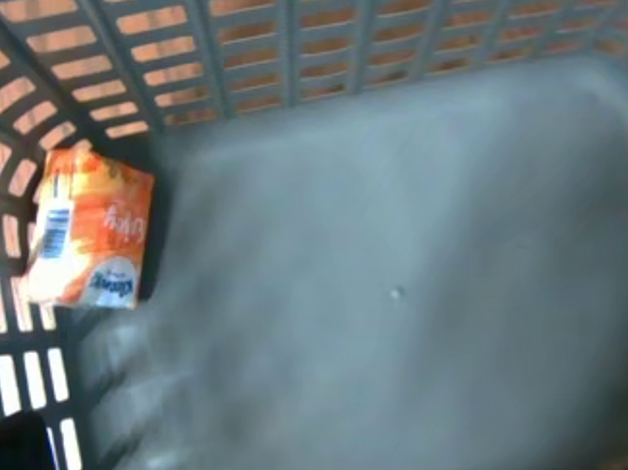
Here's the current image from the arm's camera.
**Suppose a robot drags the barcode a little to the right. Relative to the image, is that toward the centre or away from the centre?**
toward the centre

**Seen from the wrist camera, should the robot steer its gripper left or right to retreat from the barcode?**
right

